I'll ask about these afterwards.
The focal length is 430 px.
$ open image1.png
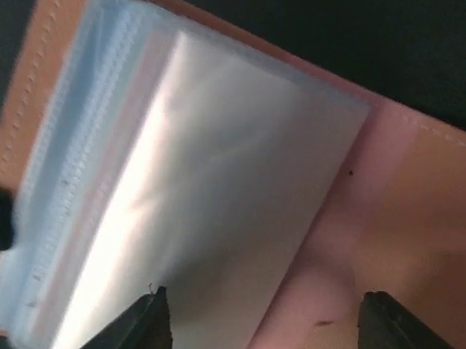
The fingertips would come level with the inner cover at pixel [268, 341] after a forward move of 1.8 cm.
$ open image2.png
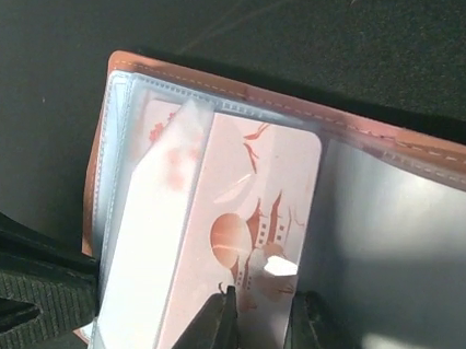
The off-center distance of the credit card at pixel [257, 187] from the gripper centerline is 0.2 cm left.
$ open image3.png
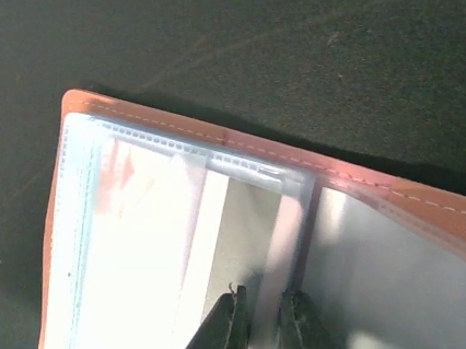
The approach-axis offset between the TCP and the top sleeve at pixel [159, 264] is 1.2 cm.
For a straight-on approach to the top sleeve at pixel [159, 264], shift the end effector 2.6 cm left and 0.4 cm up.
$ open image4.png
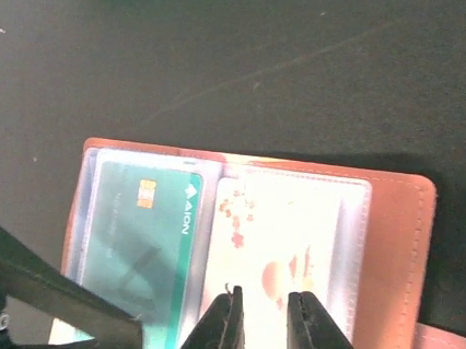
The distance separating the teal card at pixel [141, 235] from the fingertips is 8.7 cm.
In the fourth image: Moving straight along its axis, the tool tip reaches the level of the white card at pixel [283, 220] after 4.6 cm.
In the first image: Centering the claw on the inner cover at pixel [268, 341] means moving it 0.1 cm right and 2.8 cm down.
